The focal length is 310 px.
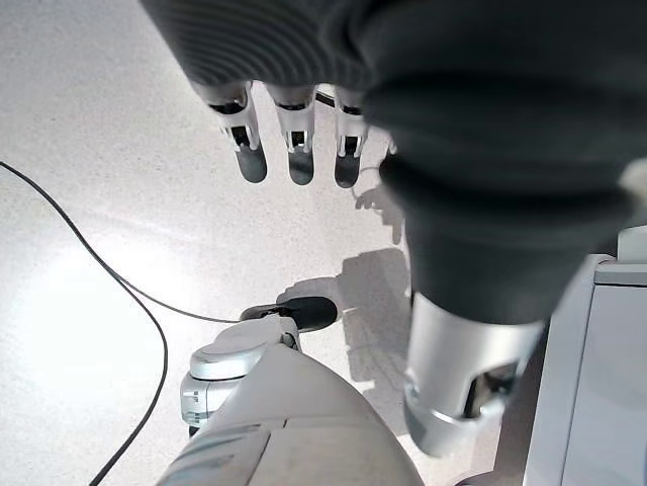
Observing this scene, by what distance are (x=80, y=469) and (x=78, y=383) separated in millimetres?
136

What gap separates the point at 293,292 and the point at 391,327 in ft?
0.718

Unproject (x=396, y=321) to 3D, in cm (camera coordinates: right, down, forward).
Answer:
(16.2, 11.3, 64.6)

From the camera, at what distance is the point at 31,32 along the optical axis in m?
0.519

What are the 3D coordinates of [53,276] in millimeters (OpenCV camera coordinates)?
(-427, 16, 508)

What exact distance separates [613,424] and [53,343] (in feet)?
2.869

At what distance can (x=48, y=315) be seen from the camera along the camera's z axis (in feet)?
1.655

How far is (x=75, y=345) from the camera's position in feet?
1.668

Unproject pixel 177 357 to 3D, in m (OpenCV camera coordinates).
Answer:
(-0.242, 0.155, 0.536)

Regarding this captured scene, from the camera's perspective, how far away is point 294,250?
23.64 inches

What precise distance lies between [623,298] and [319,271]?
19.76 inches

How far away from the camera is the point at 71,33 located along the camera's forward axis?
53.3 centimetres

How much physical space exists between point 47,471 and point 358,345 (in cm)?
55.0

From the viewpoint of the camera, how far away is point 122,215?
53.2cm

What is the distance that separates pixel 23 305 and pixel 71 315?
0.231ft

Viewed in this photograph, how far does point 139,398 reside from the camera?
52.0cm

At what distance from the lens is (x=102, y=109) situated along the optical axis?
535 mm

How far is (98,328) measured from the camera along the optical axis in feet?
1.691
